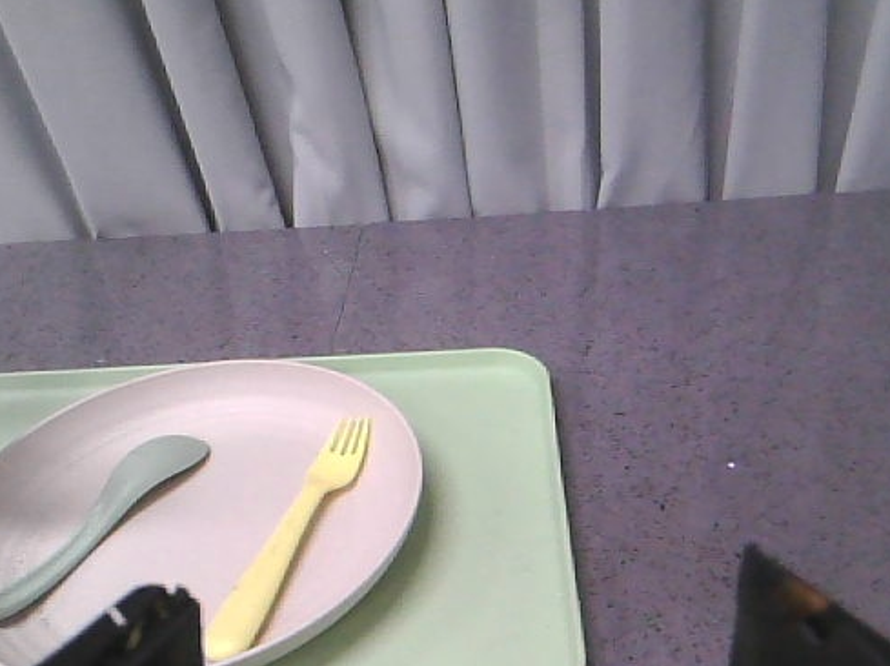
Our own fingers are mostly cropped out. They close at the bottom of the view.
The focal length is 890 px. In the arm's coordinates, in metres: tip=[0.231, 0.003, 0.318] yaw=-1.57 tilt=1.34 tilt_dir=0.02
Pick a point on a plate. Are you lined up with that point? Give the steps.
Plate: pixel (262, 413)
Spot straight below the gripper: below the image
Gap right in the image: about -0.129 m
Gap up in the image: about 0.343 m
Image right, in the arm's axes = (cos(yaw), sin(yaw)) = (cos(-1.57), sin(-1.57)) = (0.001, -1.000)
Image up, in the arm's axes = (-sin(yaw), cos(yaw)) = (1.000, 0.001)
Move = gap right * image right + gap up * image up = -0.129 * (0.001, -1.000) + 0.343 * (1.000, 0.001) = (0.343, 0.129) m
New position = tip + move = (0.231, 0.003) + (0.343, 0.129) = (0.574, 0.132) m
Length of the move = sqrt(0.343^2 + 0.129^2) = 0.366 m
Lined up (within 0.02 m)? 0.366 >= 0.02, so no
